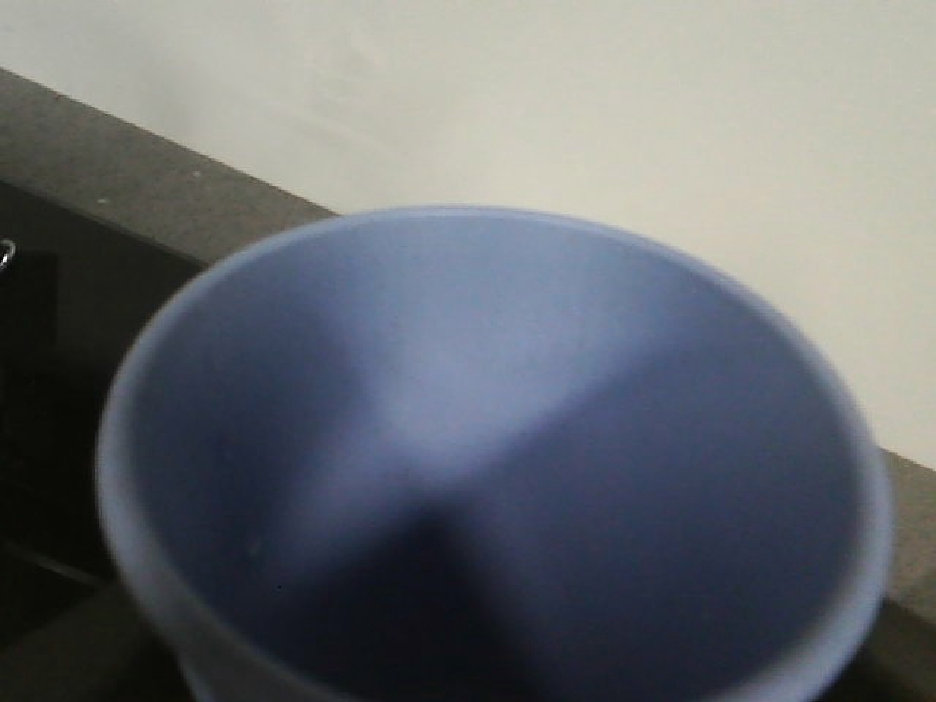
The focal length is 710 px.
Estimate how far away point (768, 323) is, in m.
0.10
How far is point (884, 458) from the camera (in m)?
0.48
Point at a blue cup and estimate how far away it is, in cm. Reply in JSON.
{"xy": [440, 454], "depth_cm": 13.6}
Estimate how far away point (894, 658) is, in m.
0.07
